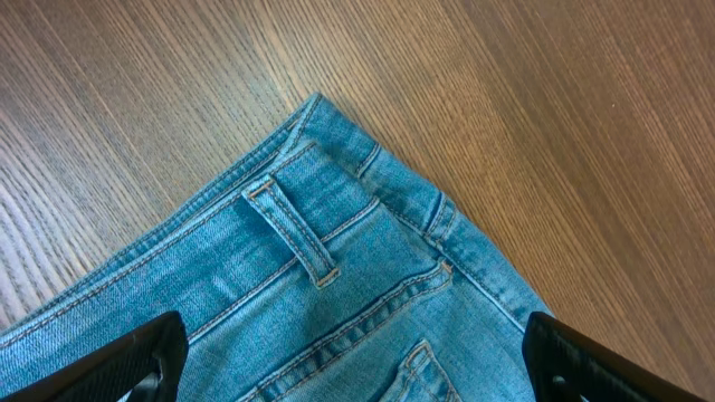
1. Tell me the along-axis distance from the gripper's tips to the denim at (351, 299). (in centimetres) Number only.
6.6
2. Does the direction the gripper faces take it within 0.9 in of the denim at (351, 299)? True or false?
False
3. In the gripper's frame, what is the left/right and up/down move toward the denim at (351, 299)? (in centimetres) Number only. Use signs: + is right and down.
[-0.2, 4.8]
